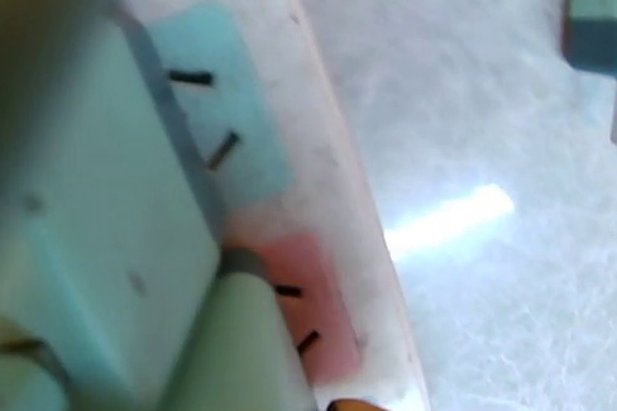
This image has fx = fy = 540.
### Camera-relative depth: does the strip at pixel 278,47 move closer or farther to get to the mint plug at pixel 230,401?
closer

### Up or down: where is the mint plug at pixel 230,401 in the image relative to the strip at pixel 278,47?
down

